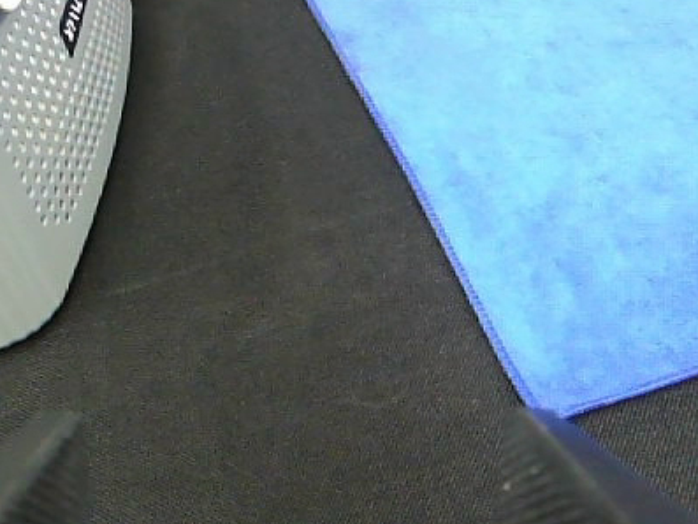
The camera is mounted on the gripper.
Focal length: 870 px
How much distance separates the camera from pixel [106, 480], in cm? around 39.1 cm
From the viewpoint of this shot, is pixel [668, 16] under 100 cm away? yes
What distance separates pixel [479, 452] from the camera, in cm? around 38.9 cm
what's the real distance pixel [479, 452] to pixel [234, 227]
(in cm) around 18.7 cm
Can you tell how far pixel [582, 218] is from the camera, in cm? around 47.1 cm
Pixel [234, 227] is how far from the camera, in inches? around 19.2 in
